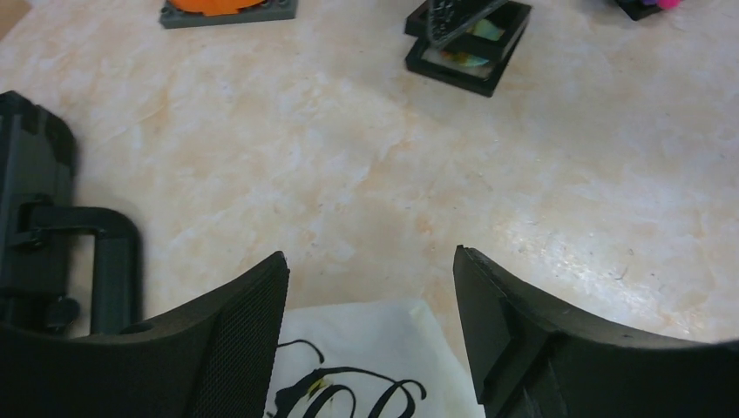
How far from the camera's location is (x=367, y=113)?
28.0 cm

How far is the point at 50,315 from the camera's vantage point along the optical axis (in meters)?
0.234

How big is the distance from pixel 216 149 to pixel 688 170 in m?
0.324

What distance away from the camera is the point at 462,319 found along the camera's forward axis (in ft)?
0.445

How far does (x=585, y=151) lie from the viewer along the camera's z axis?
244mm

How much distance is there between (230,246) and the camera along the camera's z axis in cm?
26.2

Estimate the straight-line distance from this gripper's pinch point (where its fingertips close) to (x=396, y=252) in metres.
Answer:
0.095

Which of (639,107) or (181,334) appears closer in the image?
(181,334)

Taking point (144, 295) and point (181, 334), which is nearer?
point (181, 334)

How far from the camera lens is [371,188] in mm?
260

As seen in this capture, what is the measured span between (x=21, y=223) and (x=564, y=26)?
1.310ft

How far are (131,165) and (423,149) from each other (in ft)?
0.765

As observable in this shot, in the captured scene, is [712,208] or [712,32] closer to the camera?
[712,208]

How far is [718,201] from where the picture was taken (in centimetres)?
22.1

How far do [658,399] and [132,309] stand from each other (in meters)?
0.282

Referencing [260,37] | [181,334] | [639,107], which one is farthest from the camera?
[260,37]

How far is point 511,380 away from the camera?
8.9 centimetres

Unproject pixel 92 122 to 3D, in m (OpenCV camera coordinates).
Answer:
(-0.245, -0.075, 0.322)

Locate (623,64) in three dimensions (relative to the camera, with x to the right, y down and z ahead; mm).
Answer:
(173, -101, 260)

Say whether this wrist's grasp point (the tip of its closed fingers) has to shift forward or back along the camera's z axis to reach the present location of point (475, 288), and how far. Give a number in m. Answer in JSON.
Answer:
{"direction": "back", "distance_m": 0.027}

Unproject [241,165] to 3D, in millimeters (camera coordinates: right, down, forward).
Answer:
(-100, -32, 282)

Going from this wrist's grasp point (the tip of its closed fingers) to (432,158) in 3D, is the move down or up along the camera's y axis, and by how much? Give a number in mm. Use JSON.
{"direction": "up", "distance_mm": 54}

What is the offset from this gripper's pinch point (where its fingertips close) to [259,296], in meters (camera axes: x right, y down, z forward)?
(-0.033, 0.005, -0.044)

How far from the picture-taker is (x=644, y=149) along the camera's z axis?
239 mm

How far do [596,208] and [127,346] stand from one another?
0.819ft

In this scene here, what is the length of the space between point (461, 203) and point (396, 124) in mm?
76

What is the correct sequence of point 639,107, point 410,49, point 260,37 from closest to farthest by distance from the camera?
point 639,107 < point 410,49 < point 260,37
